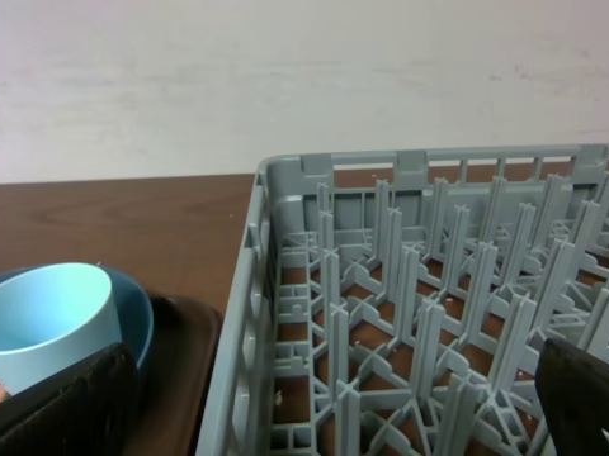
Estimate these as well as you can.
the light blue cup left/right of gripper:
Left.
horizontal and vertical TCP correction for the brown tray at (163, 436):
Left by 10.4 centimetres; down by 15.6 centimetres.
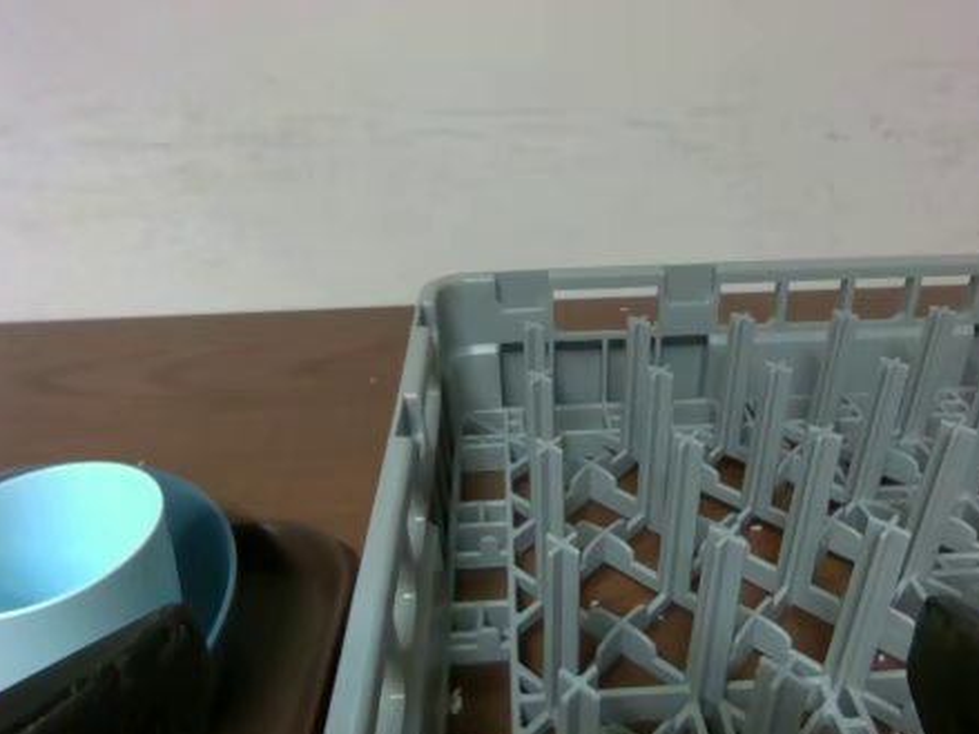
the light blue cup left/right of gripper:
Left.
